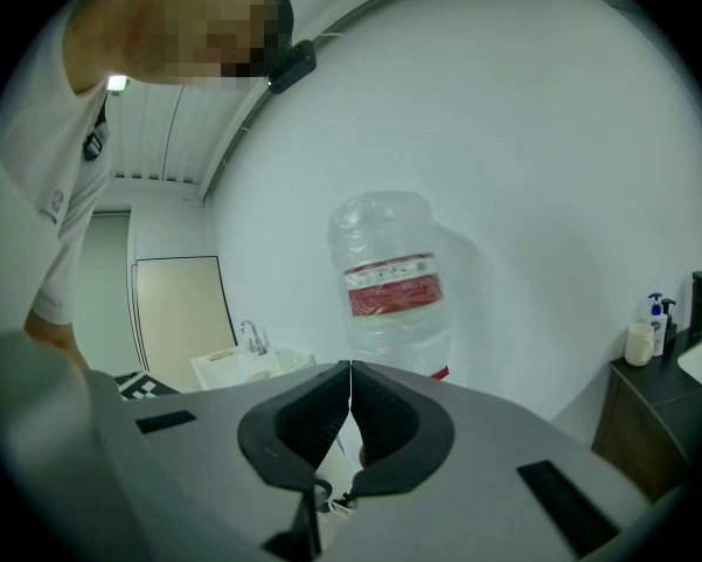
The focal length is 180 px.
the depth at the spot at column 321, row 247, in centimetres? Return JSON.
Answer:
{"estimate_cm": 75.6}
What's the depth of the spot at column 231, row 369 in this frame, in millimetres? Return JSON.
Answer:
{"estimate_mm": 883}
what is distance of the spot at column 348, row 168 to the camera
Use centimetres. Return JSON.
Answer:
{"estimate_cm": 63.4}
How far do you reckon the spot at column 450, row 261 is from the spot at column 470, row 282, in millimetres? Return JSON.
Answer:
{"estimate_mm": 80}
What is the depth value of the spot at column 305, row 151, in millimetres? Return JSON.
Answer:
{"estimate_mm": 772}
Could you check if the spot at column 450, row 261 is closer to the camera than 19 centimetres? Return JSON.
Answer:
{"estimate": false}
